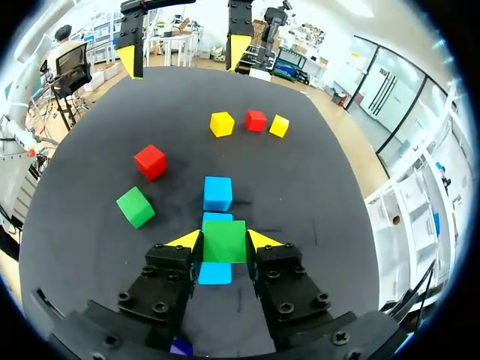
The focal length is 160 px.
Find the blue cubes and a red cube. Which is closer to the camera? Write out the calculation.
Blue cubes: at (218, 192), depth: about 17.2 cm
Red cube: at (255, 121), depth: about 27.8 cm
Depths: 17.2 < 27.8
Closer to the camera: blue cubes
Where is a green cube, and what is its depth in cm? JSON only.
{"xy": [223, 240], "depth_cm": 9.9}
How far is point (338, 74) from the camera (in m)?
3.026
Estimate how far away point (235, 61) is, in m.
0.113
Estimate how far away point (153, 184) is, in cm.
19.2
